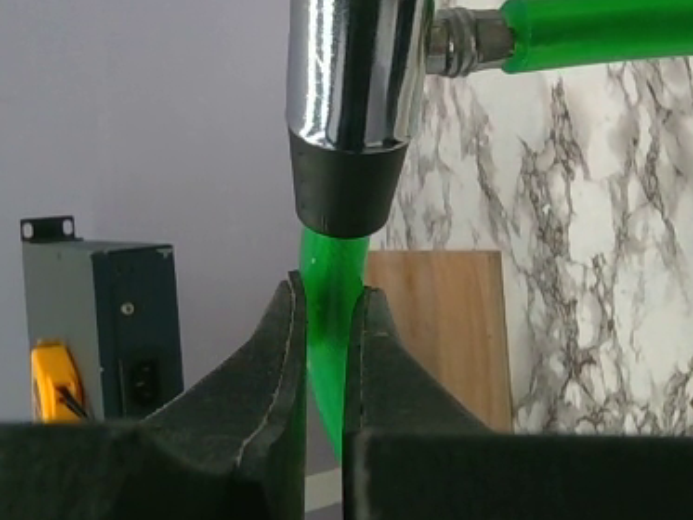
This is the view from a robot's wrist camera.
### What is the depth value of point <580, 322> in centimeters?
49.9 cm

### What is the depth value of point <669, 359> in centimeters?
43.7 cm

### What is the depth value of point <467, 117> in centimeters?
58.3 cm

### What is the depth value of point <110, 277> in centimeters?
37.4 cm

### What is the depth value of point <537, 429> in centimeters?
54.9 cm

### What is the depth value of point <300, 403> in centimeters?
8.8 cm

### Is distance camera to point <298, 78> smaller than 20 cm?
yes

